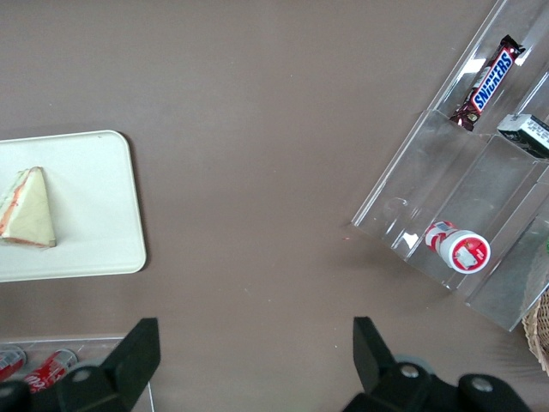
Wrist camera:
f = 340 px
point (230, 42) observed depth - 562 mm
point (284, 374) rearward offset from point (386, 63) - 105 mm
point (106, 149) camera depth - 604 mm
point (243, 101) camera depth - 577 mm
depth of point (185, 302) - 646 mm
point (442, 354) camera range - 632 mm
